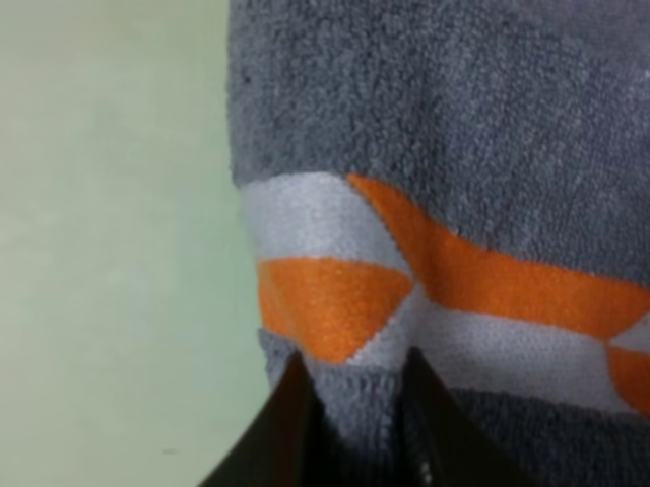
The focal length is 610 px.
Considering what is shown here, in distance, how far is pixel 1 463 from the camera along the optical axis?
17.9 centimetres

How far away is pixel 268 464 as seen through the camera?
0.084m

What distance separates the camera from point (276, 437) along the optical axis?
3.55 inches

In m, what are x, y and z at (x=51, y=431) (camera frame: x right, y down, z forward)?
(-0.081, 0.054, 0.181)

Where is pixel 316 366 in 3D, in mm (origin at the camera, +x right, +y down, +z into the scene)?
(-2, 21, 105)

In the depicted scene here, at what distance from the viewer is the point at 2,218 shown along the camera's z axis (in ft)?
0.595

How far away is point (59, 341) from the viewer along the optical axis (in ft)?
0.594

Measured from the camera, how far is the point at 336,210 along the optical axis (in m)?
0.120

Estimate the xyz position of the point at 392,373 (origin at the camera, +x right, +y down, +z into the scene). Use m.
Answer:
(0.011, 0.022, 0.104)

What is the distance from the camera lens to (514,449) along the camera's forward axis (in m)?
0.144

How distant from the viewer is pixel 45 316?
181mm

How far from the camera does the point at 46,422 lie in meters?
0.181
